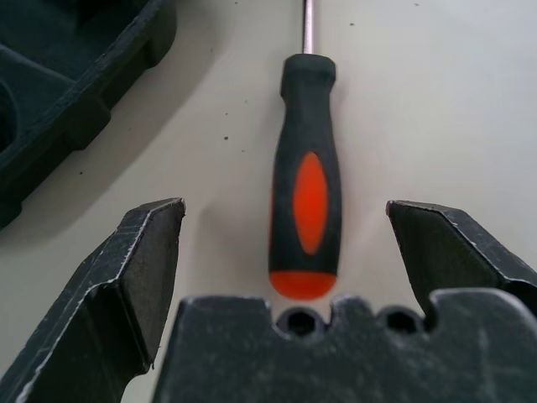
width across the screwdriver handle: 23 mm
true length of the screwdriver handle: 93 mm
the screwdriver handle depth value: 113 mm
